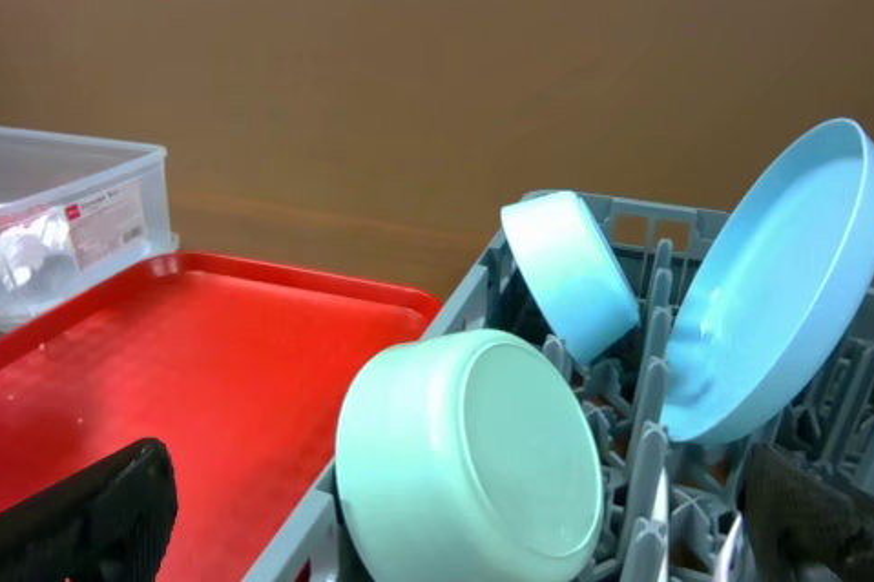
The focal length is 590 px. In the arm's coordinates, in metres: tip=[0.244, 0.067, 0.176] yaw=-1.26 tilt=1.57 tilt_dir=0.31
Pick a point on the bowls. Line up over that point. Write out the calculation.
Bowls: at (473, 457)
Going straight down, the gripper lands: below the image
Offset right in the image ≈ 0.007 m
Offset up in the image ≈ 0.082 m
Image right, in the arm's axes = (cos(yaw), sin(yaw)) = (cos(-1.26), sin(-1.26)) = (0.306, -0.952)
Image up, in the arm's axes = (-sin(yaw), cos(yaw)) = (0.952, 0.306)
Move = offset right * image right + offset up * image up = 0.007 * (0.306, -0.952) + 0.082 * (0.952, 0.306) = (0.080, 0.018) m
Goal = tip + move = (0.244, 0.067) + (0.080, 0.018) = (0.324, 0.085) m
Distance to move = sqrt(0.080^2 + 0.018^2) = 0.082 m
Already lined up (within 0.02 m)? 0.082 >= 0.02, so no
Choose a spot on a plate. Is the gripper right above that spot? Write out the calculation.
Plate: at (783, 272)
Going straight down, the gripper lands: below the image
Offset right in the image ≈ 0.192 m
Offset up in the image ≈ 0.237 m
Image right, in the arm's axes = (cos(yaw), sin(yaw)) = (cos(-1.26), sin(-1.26)) = (0.306, -0.952)
Image up, in the arm's axes = (-sin(yaw), cos(yaw)) = (0.952, 0.306)
Move = offset right * image right + offset up * image up = 0.192 * (0.306, -0.952) + 0.237 * (0.952, 0.306) = (0.284, -0.110) m
Goal = tip + move = (0.244, 0.067) + (0.284, -0.110) = (0.528, -0.043) m
Distance to move = sqrt(0.284^2 + (-0.110)^2) = 0.305 m
Lined up (within 0.02 m)? 0.305 >= 0.02, so no
